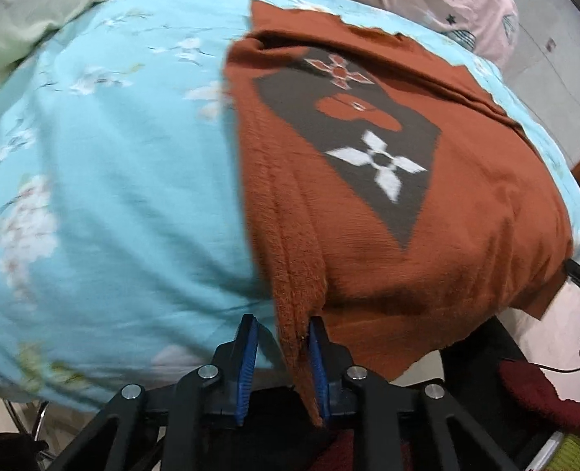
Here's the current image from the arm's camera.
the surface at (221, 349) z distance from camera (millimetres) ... 84
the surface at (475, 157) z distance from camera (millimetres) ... 190
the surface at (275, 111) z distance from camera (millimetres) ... 154
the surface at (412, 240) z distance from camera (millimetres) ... 130
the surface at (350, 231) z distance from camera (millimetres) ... 122
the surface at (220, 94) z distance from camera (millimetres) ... 159
